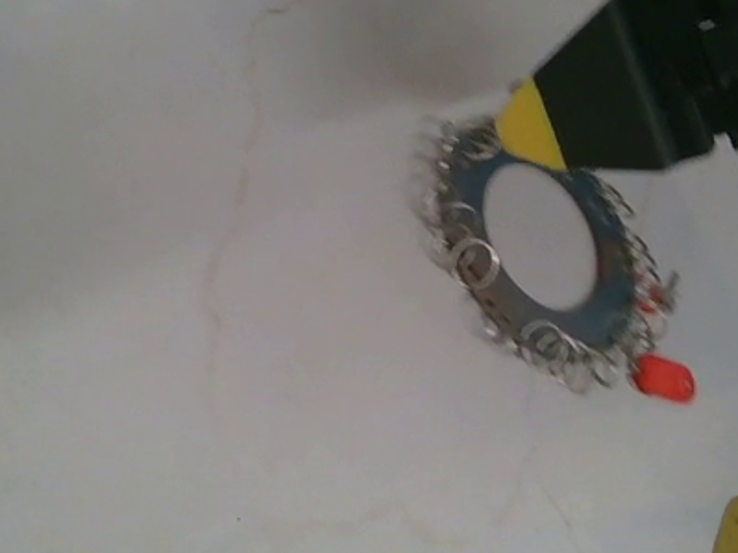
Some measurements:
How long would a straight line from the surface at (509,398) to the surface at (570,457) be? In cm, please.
roughly 4.4 cm
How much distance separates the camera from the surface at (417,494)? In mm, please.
roughly 297 mm
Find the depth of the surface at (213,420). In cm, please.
roughly 25.9 cm
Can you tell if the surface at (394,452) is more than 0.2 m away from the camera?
yes
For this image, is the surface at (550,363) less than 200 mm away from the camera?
no
